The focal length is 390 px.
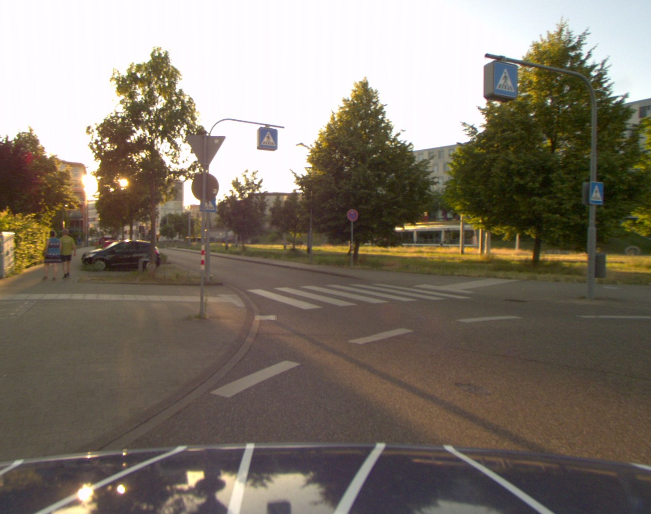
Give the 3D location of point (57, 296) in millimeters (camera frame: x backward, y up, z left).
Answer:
(-8853, -1030, 6976)

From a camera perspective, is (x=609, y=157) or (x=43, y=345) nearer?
(x=43, y=345)

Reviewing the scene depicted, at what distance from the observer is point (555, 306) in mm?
11894

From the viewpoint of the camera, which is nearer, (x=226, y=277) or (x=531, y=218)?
(x=226, y=277)

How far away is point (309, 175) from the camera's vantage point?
82.4ft

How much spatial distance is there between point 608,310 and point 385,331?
696 centimetres

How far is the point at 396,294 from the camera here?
13200mm

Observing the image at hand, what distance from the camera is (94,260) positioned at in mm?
15699

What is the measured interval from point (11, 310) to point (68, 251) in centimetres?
540

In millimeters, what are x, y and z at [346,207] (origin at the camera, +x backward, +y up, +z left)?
(-22215, 2788, -914)

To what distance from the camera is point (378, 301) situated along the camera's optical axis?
1150cm

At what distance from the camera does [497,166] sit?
726 inches

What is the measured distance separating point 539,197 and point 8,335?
781 inches

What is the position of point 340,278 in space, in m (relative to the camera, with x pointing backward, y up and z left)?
(-17.95, -0.99, -0.44)

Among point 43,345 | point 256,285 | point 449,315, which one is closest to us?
point 43,345

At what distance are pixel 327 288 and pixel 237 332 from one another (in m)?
6.94

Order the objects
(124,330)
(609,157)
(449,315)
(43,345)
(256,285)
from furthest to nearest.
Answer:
(609,157), (256,285), (449,315), (124,330), (43,345)

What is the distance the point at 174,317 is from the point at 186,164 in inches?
314

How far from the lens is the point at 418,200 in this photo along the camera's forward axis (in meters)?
22.8

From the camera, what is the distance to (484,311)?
34.1 ft

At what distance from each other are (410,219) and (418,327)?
15.4 metres

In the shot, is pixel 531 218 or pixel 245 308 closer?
pixel 245 308

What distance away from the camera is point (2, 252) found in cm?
1087
